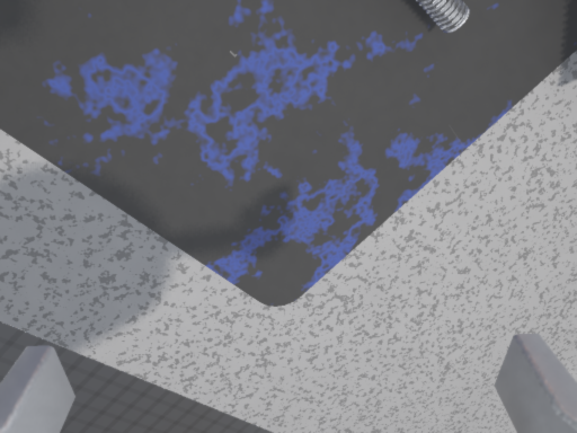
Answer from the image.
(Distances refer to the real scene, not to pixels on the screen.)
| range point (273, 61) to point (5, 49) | 3.5 inches |
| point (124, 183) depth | 6.9 inches |
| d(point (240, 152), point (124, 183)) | 1.9 inches |
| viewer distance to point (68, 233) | 7.1 inches |
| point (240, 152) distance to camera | 7.2 inches |
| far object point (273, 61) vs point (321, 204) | point (321, 204) |
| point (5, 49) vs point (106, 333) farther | point (106, 333) |
